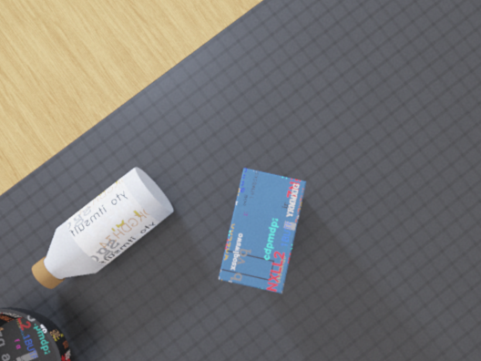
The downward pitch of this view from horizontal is 83 deg.
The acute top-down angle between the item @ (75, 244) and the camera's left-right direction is 38 deg.
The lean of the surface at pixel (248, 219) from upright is 90 deg.
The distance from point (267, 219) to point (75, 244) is 224 millimetres.
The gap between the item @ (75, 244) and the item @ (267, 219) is 77 millimetres.
